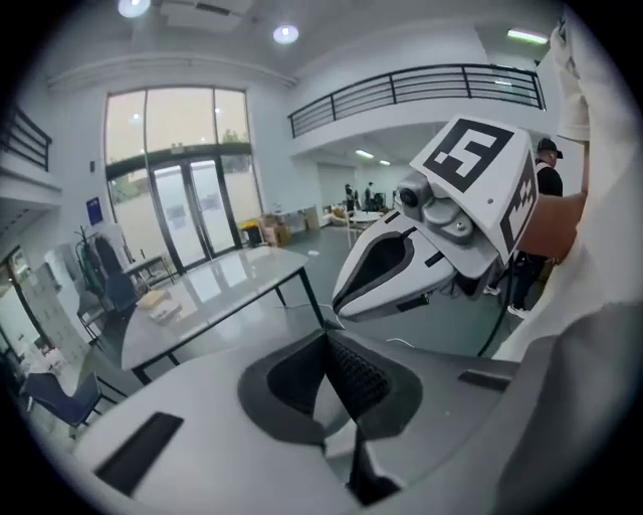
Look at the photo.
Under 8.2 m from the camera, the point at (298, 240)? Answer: yes
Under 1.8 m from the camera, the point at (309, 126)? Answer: no
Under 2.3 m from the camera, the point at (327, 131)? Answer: no
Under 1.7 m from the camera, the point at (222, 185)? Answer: no
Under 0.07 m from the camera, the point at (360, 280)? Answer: no
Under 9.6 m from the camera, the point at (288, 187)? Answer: yes
